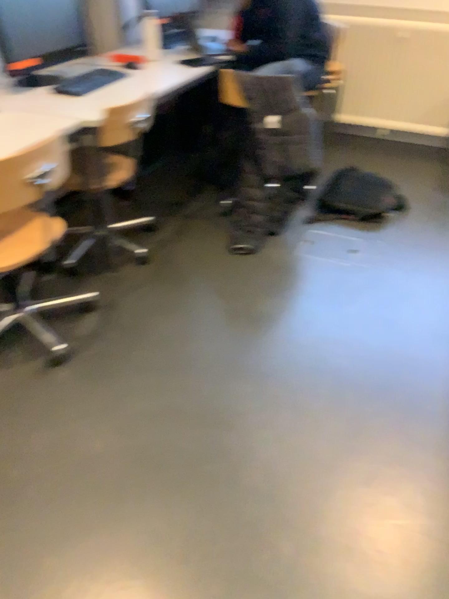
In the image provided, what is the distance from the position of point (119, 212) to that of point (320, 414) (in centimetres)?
157

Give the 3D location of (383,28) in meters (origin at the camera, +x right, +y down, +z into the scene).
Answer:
(1.15, -1.91, 3.60)

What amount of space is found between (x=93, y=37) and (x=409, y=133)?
2407 millimetres

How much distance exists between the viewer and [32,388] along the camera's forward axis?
183 centimetres

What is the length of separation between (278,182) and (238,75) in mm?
584

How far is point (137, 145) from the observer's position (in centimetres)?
217

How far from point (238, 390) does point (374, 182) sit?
175cm

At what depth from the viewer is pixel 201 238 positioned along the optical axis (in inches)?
107

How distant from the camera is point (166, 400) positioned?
1795 mm

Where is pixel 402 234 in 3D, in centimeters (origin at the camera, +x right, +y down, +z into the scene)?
(99, -33, 278)

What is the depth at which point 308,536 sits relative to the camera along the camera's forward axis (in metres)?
1.39

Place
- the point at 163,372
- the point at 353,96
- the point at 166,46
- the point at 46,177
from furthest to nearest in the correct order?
the point at 353,96, the point at 166,46, the point at 163,372, the point at 46,177

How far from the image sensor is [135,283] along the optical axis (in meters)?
2.38

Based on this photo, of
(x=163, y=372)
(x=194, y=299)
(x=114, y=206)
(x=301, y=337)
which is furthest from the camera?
(x=114, y=206)

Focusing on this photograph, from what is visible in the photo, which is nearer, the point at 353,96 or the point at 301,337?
the point at 301,337

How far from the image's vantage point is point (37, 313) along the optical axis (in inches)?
84.1

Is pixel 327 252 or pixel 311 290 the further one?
pixel 327 252

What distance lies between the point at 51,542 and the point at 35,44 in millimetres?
2052

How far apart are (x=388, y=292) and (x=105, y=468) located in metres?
1.49

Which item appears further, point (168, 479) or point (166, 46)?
point (166, 46)

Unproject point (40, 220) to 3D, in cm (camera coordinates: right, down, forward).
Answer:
(-68, -27, 185)

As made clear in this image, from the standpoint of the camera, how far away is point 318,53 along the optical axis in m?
2.97

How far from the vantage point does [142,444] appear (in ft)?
5.36
